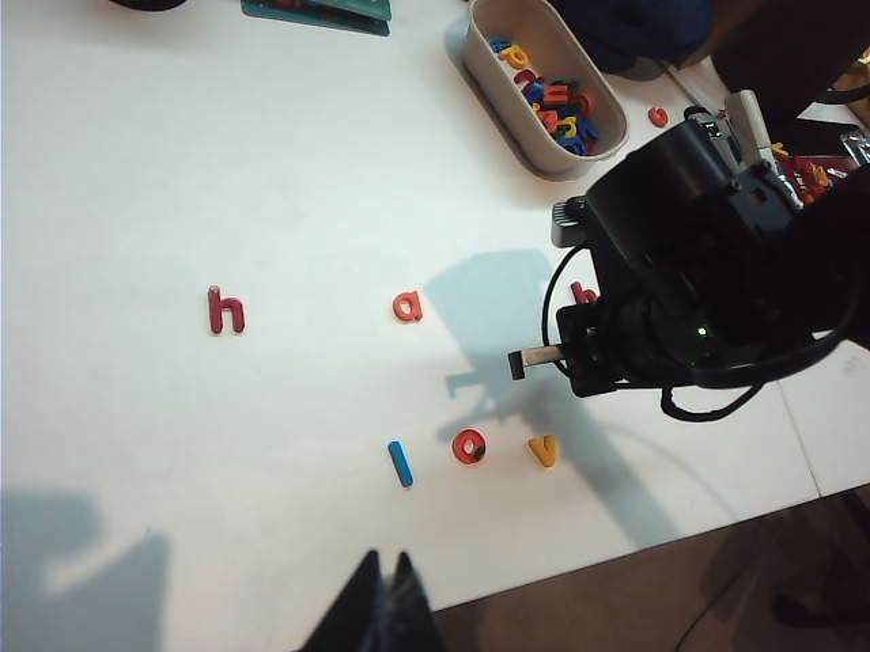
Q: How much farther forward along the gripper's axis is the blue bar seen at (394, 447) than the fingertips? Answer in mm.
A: Approx. 265 millimetres.
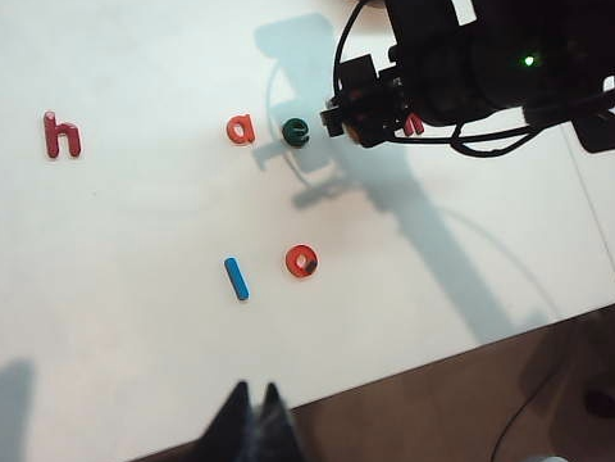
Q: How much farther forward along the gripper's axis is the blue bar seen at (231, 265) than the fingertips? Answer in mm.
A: Approx. 269 millimetres.
